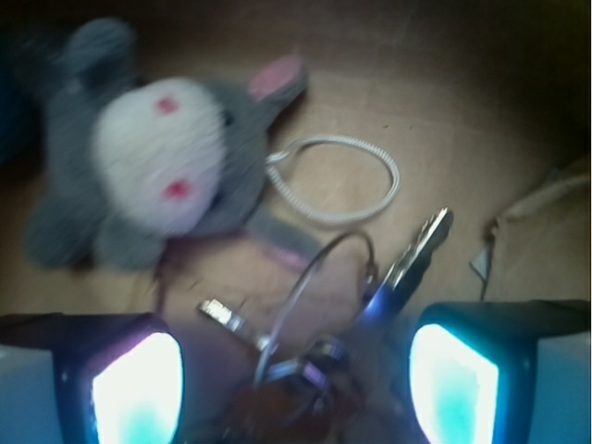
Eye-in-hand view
- how far away is the grey plush bunny located at [157, 148] from the camera in this shot
Give it in inches.
- 2.2 inches
- From where this photo was taken, how far away is the silver keys located at [404, 269]? Give it in inches.
- 3.4 inches
- Please tell me the depth of the spot at pixel [222, 177] as seen from the camera. Give it in inches.
- 2.6 inches
- Find the depth of the spot at pixel [218, 322]. Give it in inches.
- 3.6 inches
